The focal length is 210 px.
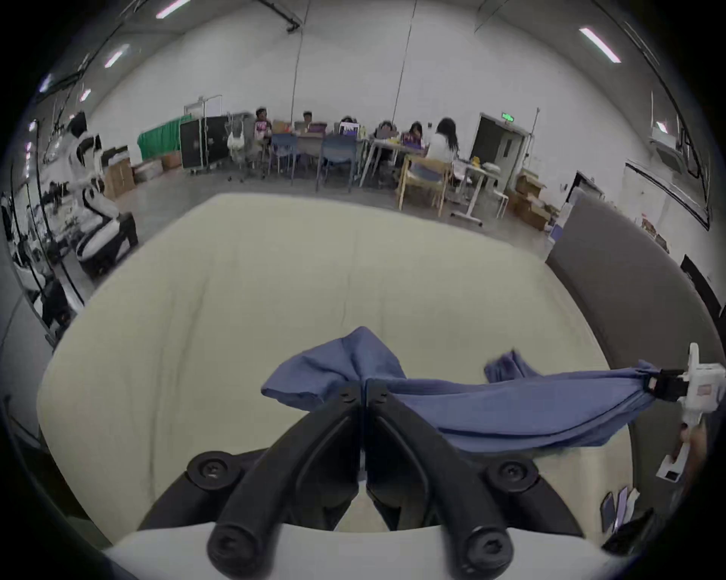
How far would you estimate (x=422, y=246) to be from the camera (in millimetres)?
783

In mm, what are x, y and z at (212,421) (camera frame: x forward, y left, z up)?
(259, 255, -220)

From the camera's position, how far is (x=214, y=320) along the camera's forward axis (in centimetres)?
40.9

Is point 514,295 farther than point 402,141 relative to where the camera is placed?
No

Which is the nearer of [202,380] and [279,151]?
[202,380]

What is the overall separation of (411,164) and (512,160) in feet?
15.183

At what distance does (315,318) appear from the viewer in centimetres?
46.0

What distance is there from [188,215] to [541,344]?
1.537 metres

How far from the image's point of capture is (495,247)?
93.1cm

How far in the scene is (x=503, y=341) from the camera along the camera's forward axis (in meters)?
0.481

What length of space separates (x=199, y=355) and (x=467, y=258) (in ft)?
2.937

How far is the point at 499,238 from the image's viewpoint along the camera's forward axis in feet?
8.268

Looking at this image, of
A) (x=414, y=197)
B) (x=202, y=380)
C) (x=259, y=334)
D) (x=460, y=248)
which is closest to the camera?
(x=202, y=380)

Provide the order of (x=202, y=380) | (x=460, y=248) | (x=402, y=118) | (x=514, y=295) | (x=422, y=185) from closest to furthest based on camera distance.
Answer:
(x=202, y=380)
(x=514, y=295)
(x=460, y=248)
(x=422, y=185)
(x=402, y=118)

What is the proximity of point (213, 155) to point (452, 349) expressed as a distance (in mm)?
5581

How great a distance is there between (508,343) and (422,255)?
15.97 inches

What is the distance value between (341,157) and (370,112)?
120.46 inches

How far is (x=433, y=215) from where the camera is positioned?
8.559 feet

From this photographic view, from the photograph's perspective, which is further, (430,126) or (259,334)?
(430,126)

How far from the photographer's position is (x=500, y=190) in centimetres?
505.1

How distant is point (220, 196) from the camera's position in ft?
3.268

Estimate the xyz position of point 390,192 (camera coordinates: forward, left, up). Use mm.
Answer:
(3135, -431, 1561)

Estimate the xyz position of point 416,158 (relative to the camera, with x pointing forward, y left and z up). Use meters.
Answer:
(2.059, -0.598, 1.489)
